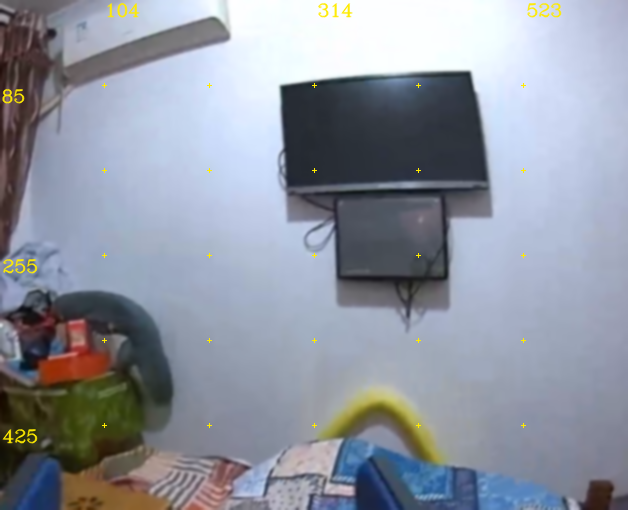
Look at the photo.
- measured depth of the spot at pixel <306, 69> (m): 1.79
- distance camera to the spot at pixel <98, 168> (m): 1.99
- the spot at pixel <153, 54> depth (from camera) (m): 1.95
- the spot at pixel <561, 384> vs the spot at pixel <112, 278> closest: spot at pixel <561, 384>
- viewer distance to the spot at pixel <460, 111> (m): 1.58
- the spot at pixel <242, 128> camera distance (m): 1.84
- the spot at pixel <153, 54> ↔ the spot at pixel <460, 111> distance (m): 1.35
